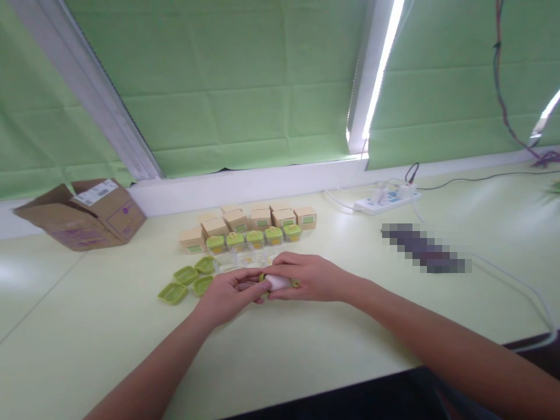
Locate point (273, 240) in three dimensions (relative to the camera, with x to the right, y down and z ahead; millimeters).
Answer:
(-18, 101, 464)

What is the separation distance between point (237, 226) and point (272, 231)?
11.4 cm

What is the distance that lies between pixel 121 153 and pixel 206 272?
553 millimetres

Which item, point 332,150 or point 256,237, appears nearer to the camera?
point 256,237

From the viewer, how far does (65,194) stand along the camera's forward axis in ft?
1.39

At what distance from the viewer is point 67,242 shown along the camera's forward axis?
18.17 inches

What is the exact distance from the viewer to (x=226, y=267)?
0.42 metres

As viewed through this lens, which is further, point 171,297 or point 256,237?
point 256,237

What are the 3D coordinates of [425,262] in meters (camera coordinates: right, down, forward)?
(0.292, 0.141, 0.402)

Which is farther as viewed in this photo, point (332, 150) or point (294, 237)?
point (332, 150)

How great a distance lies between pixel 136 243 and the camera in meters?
0.51

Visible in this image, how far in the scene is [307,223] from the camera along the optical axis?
1.663ft

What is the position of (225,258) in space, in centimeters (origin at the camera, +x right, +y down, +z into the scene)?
(-12.7, 14.8, 43.0)

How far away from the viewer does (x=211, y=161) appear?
2.312 feet

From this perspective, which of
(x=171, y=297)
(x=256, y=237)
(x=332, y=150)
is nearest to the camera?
(x=171, y=297)

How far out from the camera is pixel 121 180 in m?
0.66

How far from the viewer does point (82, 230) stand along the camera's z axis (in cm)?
44.6

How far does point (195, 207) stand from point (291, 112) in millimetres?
616

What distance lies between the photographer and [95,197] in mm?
467

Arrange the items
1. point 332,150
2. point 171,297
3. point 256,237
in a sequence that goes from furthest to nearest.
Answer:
point 332,150 → point 256,237 → point 171,297

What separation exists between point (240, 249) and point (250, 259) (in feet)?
0.18

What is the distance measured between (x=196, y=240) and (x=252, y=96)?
59.8 cm

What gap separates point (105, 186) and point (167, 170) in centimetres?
22.2
